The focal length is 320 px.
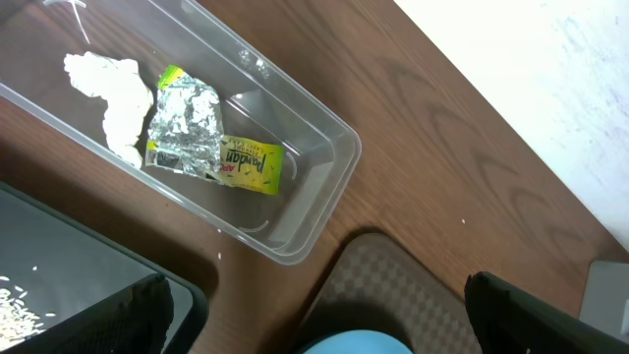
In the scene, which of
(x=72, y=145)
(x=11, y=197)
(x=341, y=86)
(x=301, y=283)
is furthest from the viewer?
(x=341, y=86)

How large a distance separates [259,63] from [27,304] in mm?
266

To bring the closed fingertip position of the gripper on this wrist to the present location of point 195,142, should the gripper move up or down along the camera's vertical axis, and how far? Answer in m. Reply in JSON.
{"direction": "up", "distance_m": 0.068}

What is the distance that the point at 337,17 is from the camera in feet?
1.39

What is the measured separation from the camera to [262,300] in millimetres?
328

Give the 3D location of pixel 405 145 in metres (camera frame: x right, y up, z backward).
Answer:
(0.121, 0.045, -0.439)

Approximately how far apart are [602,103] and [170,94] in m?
0.55

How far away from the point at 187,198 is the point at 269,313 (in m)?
0.14

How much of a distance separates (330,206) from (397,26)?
335 mm

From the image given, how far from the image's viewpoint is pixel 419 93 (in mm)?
465

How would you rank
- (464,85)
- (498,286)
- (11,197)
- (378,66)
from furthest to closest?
(464,85) → (378,66) → (11,197) → (498,286)

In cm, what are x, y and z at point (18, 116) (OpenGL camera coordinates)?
(-25.2, 5.2, -26.7)

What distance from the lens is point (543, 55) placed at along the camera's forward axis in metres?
0.43

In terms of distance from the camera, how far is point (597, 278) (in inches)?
22.02

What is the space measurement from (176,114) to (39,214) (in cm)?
13.7

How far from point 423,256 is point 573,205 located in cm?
38.0

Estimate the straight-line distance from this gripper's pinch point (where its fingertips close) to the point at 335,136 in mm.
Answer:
217

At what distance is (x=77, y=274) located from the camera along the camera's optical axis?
0.27m

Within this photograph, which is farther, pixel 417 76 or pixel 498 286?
pixel 417 76

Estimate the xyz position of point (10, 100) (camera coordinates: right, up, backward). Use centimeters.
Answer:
(-25.4, 6.4, -26.2)

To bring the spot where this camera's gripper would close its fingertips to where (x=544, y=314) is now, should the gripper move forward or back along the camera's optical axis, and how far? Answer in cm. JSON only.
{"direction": "back", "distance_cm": 3.0}

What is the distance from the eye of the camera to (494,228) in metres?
0.49

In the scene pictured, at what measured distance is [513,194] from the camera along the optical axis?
0.52 meters

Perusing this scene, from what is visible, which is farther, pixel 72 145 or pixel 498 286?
pixel 72 145

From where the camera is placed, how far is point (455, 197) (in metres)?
0.46

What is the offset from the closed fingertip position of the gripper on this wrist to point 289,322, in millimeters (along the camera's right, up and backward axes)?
(-28, -118, -240)

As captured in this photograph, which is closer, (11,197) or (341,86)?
(11,197)
